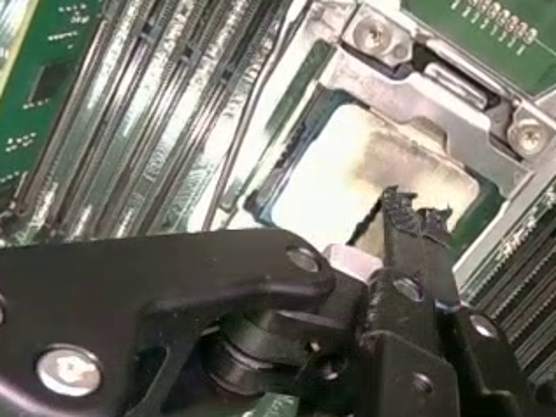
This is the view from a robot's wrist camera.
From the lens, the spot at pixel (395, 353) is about 9 cm away.
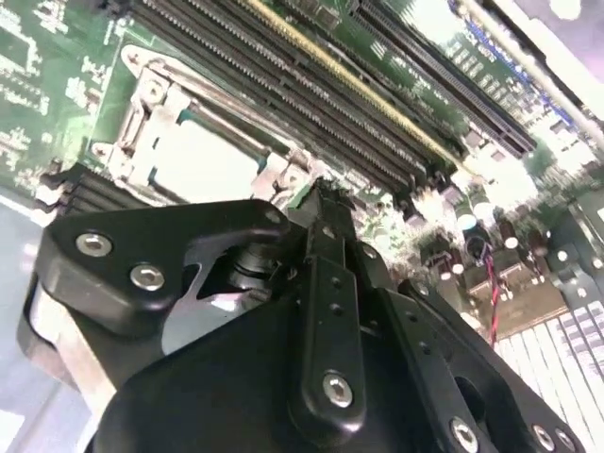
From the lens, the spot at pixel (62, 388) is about 17 cm away.
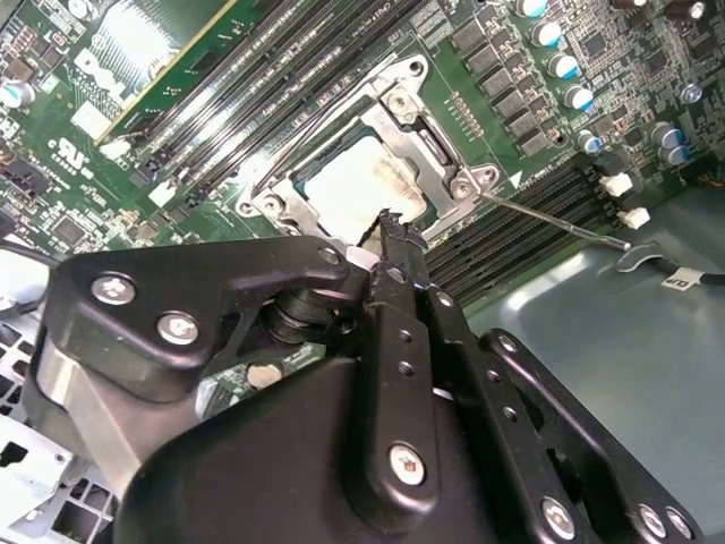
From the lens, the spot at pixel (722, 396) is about 14 cm away.
